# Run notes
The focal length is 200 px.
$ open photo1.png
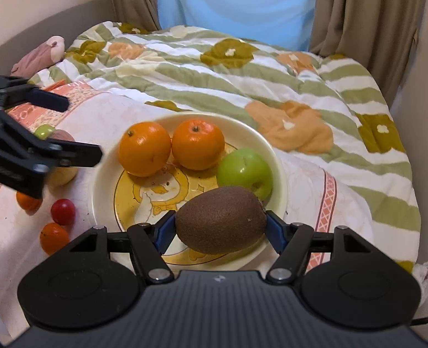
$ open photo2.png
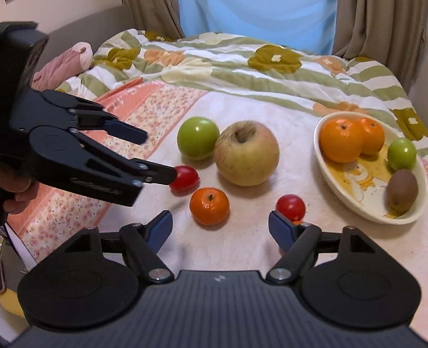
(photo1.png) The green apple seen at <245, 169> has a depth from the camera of 181 millimetres.
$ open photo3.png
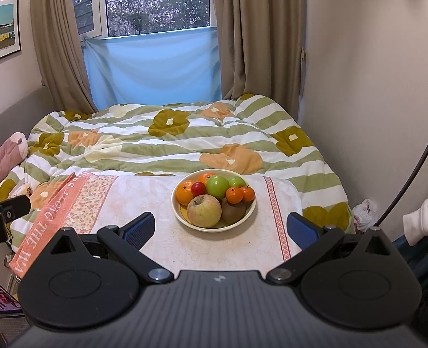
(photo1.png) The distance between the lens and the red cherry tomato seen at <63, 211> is 181 millimetres.
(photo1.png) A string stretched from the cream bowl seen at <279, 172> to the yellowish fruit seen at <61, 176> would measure 255 millimetres.
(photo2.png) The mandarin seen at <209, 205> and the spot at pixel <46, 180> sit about 144 millimetres from each other.
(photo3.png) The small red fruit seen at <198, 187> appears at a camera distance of 458 millimetres.
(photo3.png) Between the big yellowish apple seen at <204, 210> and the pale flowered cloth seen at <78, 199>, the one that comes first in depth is the big yellowish apple.
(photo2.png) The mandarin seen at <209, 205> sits 197 millimetres from the camera.
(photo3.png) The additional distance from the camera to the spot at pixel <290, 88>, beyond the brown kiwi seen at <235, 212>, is 984 millimetres.
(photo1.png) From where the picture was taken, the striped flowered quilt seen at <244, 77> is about 689 millimetres away.
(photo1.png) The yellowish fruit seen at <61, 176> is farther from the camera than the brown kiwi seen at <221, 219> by 85 millimetres.
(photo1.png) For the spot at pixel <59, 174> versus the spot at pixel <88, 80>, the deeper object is the spot at pixel <88, 80>.
